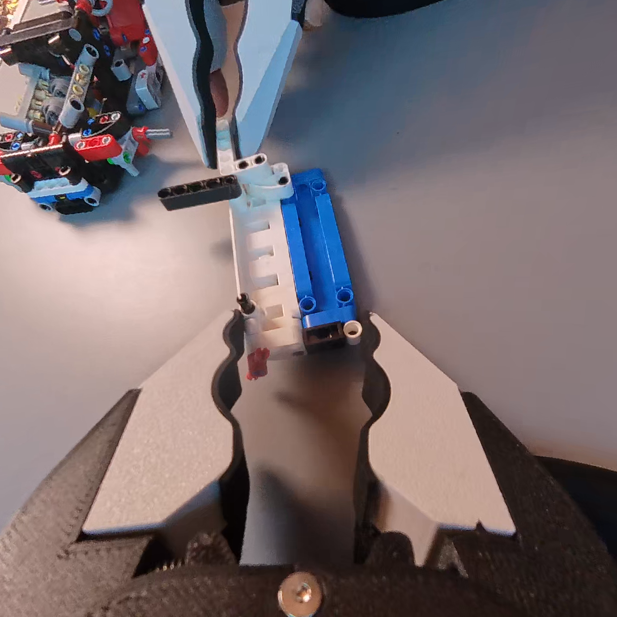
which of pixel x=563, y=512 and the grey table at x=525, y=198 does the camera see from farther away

The farther one is the grey table at x=525, y=198.

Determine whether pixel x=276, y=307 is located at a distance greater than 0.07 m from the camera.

yes

